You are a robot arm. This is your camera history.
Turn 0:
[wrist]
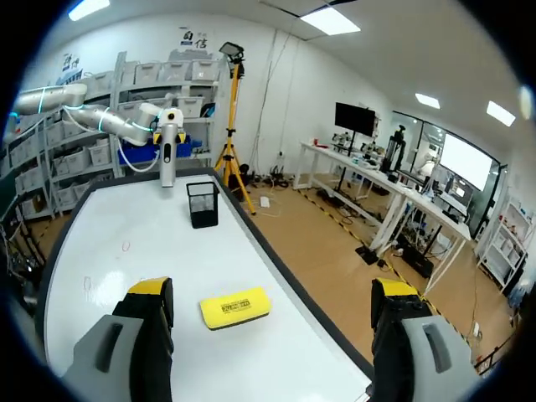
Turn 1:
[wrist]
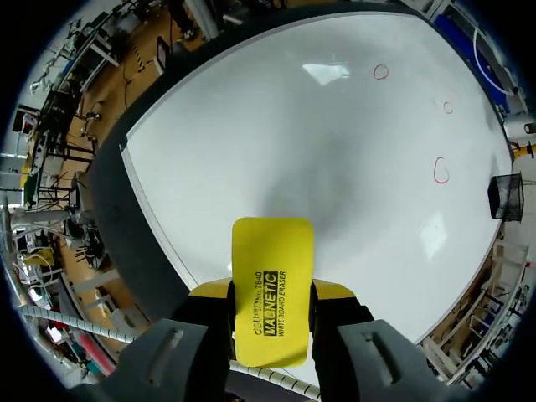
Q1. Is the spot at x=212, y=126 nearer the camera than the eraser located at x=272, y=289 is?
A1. Nope

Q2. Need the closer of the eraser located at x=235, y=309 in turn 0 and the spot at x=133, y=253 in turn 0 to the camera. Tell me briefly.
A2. The eraser located at x=235, y=309 in turn 0 is nearer.

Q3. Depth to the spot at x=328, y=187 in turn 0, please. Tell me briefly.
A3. It's 2.58 m away.

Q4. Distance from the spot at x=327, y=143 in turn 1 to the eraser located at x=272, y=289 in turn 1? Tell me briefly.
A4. Estimated: 0.15 m.

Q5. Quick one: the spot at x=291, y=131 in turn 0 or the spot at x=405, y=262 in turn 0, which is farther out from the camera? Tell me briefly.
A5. I think the spot at x=291, y=131 in turn 0.

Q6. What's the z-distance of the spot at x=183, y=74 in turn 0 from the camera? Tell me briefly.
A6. It's 1.27 m away.

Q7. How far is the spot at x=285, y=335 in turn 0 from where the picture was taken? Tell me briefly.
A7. Close to 0.23 m.

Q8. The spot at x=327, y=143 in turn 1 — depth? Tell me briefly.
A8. Looks like 0.17 m.

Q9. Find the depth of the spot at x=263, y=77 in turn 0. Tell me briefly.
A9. It's roughly 2.15 m from the lens.

